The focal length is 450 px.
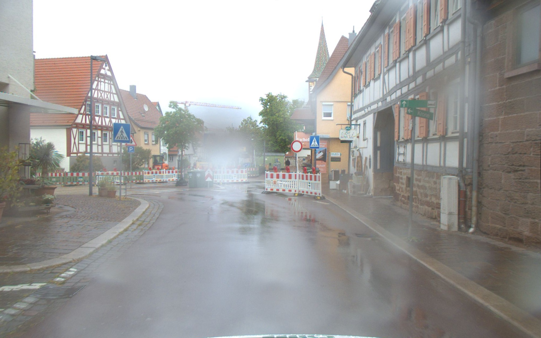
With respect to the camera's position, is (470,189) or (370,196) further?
(370,196)

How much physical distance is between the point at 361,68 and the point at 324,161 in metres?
11.9

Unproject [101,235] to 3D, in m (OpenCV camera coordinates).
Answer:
(-3.53, 1.33, 9.25)

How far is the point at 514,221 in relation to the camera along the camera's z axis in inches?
344

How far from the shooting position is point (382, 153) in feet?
66.3

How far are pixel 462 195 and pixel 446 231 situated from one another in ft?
2.92

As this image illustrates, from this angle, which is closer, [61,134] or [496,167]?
[496,167]

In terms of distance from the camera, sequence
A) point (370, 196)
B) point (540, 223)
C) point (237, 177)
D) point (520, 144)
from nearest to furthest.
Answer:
point (540, 223), point (520, 144), point (370, 196), point (237, 177)

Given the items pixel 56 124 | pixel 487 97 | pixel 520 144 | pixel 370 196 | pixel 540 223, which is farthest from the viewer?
pixel 56 124

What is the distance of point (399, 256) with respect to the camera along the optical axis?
773cm

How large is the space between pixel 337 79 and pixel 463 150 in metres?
24.7

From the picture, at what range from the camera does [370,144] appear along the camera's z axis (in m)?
20.9

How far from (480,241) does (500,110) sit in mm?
2585

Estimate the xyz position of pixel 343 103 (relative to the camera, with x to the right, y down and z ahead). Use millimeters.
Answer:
(5117, -4477, 34159)

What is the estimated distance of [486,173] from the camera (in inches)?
385

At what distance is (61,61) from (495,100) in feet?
156

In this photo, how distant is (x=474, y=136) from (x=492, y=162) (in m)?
0.74

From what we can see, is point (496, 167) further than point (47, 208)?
No

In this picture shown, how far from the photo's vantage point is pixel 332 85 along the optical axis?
34.2 m

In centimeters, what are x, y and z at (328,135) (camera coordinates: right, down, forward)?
(401, -218, 3424)

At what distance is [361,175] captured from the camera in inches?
830

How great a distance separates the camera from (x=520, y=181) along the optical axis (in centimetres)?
860

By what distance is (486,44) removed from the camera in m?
9.86
